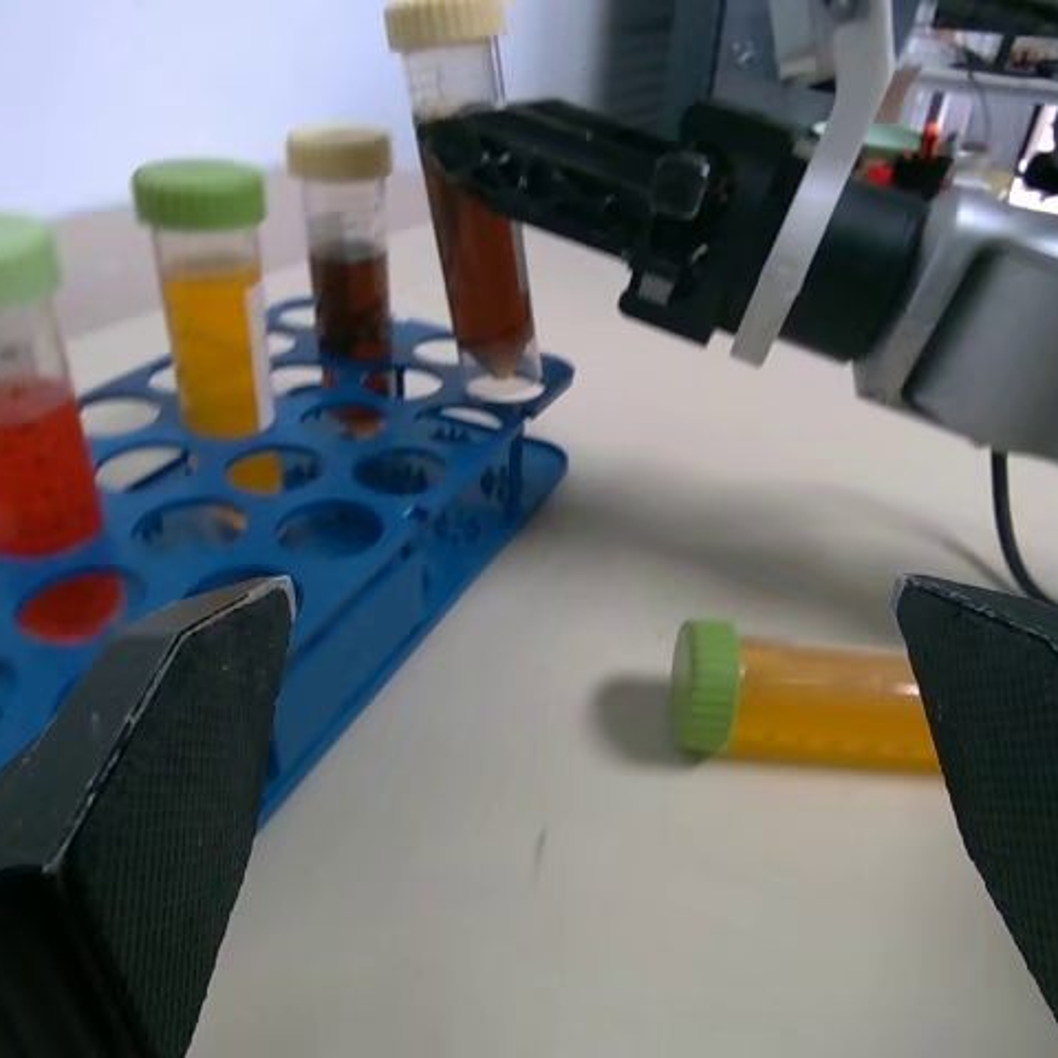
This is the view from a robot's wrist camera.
Question: After turning the printed photo 360 degrees, which side of the test tube is the pale yellow cap at (x=322, y=153) on, left or right?
Answer: left

Question: If this image were projected onto a thin translucent screen, which side of the test tube would the pale yellow cap at (x=322, y=153) seem to be on, left or right, to someone standing beside the projector?
Answer: left

